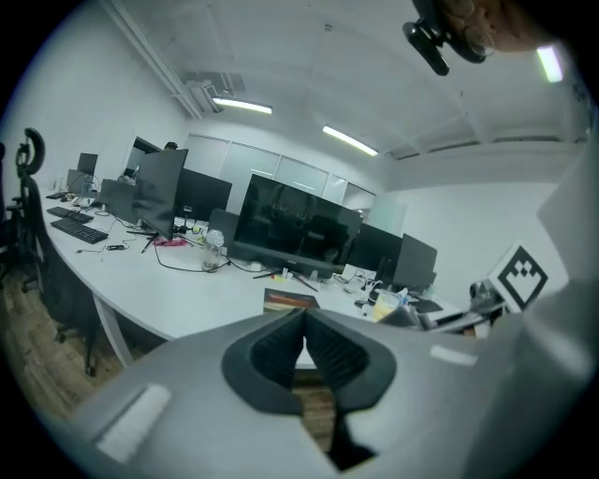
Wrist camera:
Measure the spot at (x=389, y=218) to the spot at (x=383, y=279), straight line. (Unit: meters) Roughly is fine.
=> 2.82 meters
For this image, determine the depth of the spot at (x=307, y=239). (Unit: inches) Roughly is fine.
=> 29 inches
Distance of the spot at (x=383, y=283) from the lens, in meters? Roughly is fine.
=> 1.00 meters
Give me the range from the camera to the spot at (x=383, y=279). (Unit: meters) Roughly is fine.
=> 0.99 meters
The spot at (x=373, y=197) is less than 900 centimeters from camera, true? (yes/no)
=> yes
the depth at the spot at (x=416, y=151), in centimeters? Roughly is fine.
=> 273 centimeters
